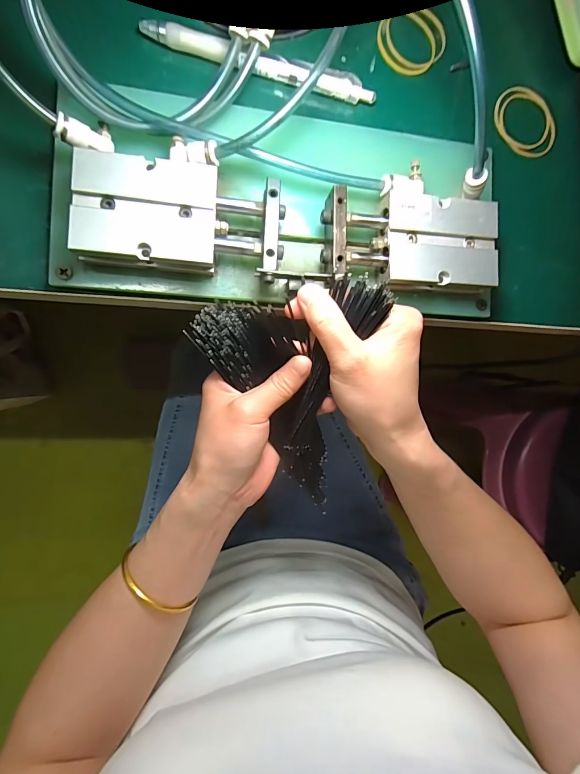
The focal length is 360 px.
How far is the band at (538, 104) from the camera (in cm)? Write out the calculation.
Opposite edges: (525, 86), (525, 159)
True size across the line of sight ≈ 5.3 cm
Size in the image = 159 − 86 = 73 px
Distance from the camera = focal length × true size / size in the image = 360 × 5.3 / 73 = 26.1 cm
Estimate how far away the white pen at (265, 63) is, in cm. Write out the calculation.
Opposite edges: (137, 25), (376, 97)
True size across the line of sight ≈ 15.9 cm
Size in the image = √((376 − 137)² + (97 − 25)²) = 250 px
Distance from the camera = focal length × true size / size in the image = 360 × 15.9 / 250 = 22.9 cm
